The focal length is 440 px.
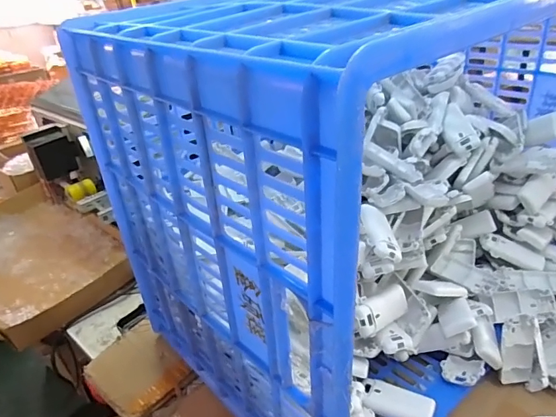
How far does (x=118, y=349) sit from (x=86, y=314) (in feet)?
0.515

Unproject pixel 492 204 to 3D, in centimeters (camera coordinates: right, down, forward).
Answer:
(35.1, -0.4, 72.2)

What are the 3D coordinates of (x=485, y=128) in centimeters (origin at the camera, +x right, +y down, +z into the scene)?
(32.1, -12.2, 69.1)

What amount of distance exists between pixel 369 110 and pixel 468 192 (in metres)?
0.202

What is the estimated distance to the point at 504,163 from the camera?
70.1cm

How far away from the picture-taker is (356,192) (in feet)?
0.789

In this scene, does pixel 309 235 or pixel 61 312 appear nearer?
pixel 309 235

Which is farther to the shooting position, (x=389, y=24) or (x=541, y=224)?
(x=541, y=224)

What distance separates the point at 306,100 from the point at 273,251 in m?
0.136

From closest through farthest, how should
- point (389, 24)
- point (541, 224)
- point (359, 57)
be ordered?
point (359, 57)
point (389, 24)
point (541, 224)

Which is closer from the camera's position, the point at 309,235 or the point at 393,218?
the point at 309,235

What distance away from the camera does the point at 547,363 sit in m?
0.554

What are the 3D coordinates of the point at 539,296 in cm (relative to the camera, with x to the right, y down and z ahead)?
(36.5, 12.4, 60.5)

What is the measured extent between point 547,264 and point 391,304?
0.281m

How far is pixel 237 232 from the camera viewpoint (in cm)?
38.1

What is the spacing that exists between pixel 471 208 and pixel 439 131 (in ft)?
0.446

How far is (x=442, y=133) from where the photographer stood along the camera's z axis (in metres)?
0.702

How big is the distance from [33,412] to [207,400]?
111.1cm

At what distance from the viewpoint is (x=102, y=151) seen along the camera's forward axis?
539 mm

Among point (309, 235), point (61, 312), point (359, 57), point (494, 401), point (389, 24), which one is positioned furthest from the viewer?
point (61, 312)

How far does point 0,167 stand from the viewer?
1.213 m

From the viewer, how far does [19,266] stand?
90.3 cm

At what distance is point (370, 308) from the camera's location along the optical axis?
54.5cm
